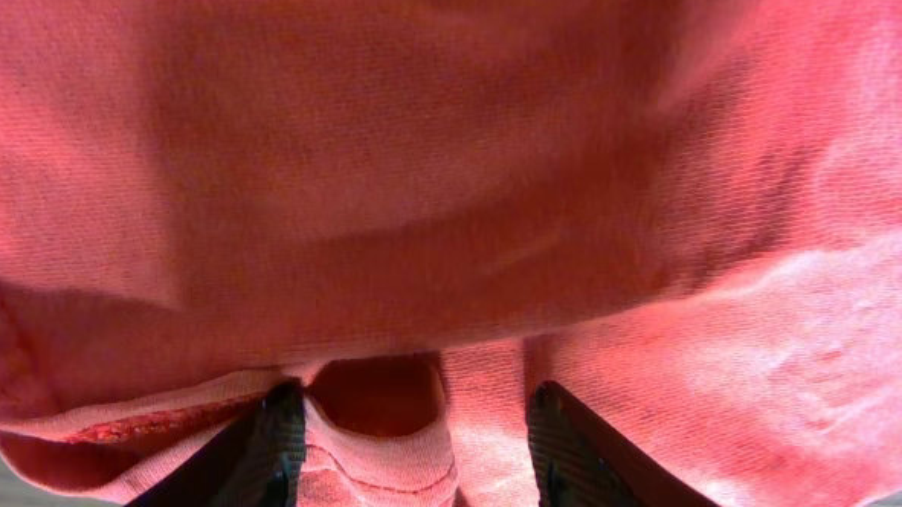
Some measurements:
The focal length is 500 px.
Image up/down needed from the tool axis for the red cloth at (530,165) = up
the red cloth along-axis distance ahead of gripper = 0.011 meters
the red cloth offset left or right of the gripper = right 0.020 meters
